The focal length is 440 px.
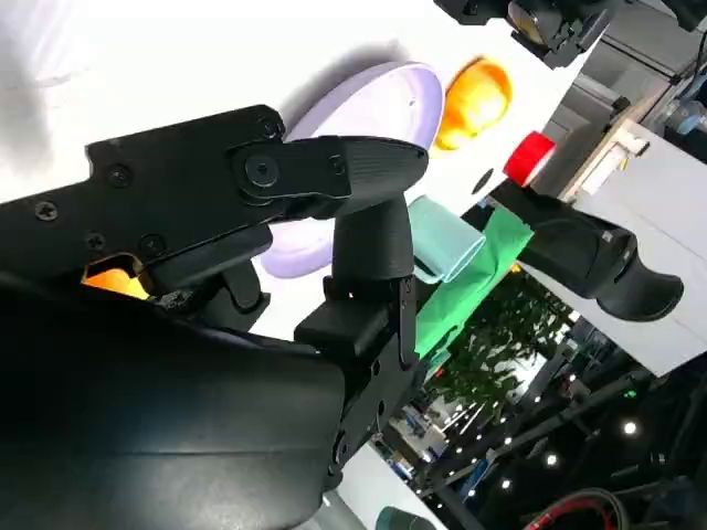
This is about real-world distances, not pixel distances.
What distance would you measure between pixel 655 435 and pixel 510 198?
12.556 ft

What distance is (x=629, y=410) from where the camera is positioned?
440.5 cm

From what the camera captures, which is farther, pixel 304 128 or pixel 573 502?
pixel 573 502

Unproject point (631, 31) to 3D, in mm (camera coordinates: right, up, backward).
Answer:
(1401, 1204, -2166)

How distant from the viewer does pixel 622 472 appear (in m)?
4.223

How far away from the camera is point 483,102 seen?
0.395 meters

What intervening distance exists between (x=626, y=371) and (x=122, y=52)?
5.308m

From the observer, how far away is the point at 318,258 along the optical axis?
0.390 m

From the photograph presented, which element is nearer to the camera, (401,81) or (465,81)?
(401,81)

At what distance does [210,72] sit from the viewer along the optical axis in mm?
204

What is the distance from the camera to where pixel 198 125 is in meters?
0.074

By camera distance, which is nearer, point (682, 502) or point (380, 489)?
point (380, 489)

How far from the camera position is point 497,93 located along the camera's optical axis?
39.6 centimetres

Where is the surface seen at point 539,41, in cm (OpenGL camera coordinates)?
(10.0, 12.3, -23.2)

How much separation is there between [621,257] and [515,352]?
2.971m

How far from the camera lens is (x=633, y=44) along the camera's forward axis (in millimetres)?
2150

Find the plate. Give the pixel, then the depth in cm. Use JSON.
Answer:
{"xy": [382, 95], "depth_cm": 31.9}

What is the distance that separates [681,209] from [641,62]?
76.0 centimetres
